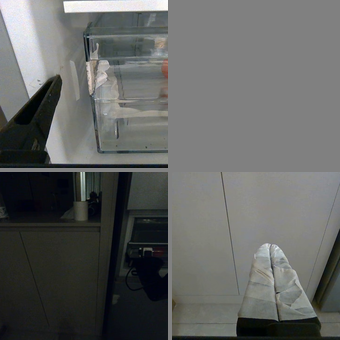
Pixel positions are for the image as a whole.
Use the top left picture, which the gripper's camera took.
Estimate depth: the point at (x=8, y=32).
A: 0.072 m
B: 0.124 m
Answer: B
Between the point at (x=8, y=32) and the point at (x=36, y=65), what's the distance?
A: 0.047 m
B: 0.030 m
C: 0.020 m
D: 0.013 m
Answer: B
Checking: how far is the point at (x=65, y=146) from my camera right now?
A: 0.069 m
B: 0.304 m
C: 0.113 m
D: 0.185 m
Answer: D
